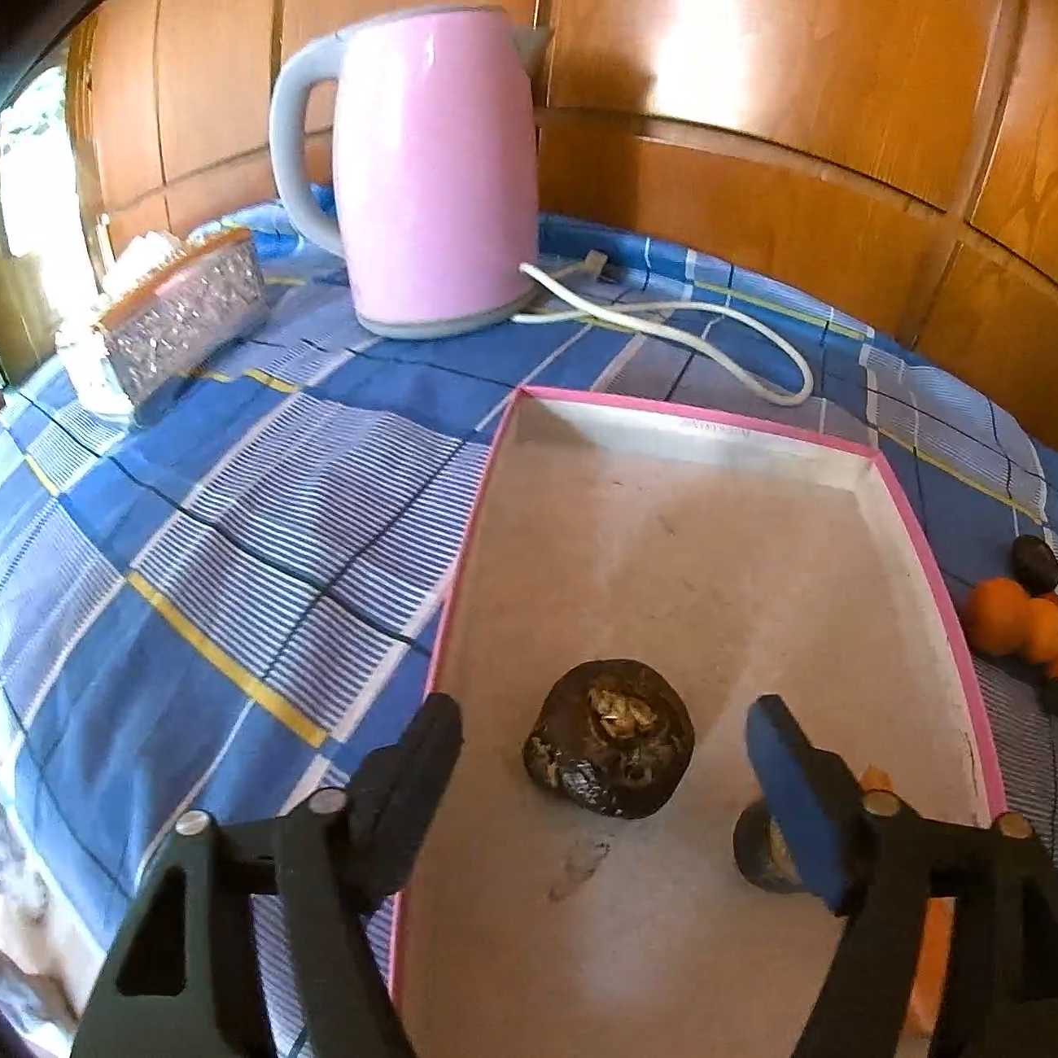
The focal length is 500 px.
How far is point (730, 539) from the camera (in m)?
0.21
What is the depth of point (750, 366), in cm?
31.8
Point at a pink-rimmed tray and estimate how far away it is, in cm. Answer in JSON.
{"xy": [923, 553], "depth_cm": 19.2}
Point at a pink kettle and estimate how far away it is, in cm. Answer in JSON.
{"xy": [435, 161], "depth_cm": 21.3}
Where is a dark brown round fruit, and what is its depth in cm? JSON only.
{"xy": [611, 736], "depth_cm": 12.9}
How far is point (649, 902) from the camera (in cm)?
12.2
